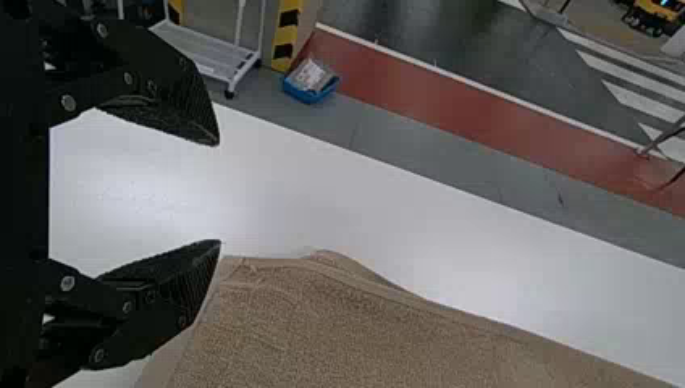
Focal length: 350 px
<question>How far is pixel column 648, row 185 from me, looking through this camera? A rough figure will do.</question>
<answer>2.5 m</answer>
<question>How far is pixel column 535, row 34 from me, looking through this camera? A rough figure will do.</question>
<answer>4.7 m</answer>
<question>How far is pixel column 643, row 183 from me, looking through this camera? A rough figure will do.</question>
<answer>2.5 m</answer>
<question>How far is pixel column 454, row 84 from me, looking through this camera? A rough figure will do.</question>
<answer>2.7 m</answer>
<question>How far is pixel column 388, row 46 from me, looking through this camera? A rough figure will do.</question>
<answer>2.8 m</answer>
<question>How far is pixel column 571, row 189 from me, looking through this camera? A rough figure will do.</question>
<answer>2.1 m</answer>
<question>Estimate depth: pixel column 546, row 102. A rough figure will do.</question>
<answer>3.0 m</answer>
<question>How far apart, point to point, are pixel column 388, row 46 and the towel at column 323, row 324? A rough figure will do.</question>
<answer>2.9 m</answer>
